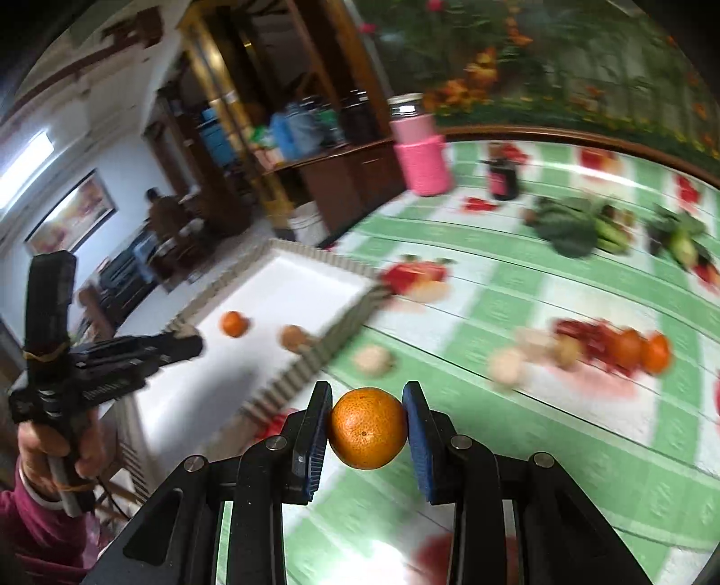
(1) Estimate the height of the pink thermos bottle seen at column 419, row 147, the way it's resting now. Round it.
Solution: 18 centimeters
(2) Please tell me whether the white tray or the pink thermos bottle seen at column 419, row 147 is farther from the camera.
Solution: the pink thermos bottle
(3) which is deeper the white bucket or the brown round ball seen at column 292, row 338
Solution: the white bucket
